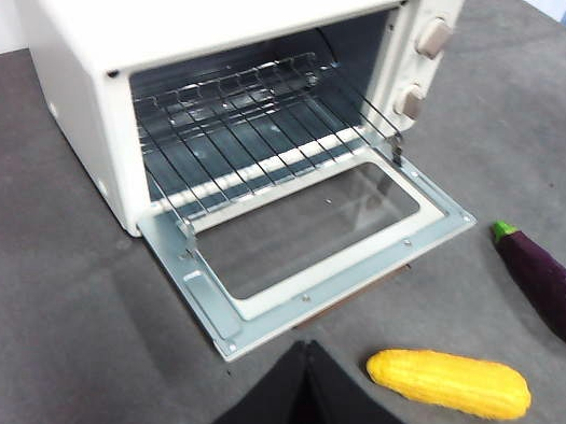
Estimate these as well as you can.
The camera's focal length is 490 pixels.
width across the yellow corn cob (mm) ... 41
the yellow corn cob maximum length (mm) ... 135
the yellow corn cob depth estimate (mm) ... 395
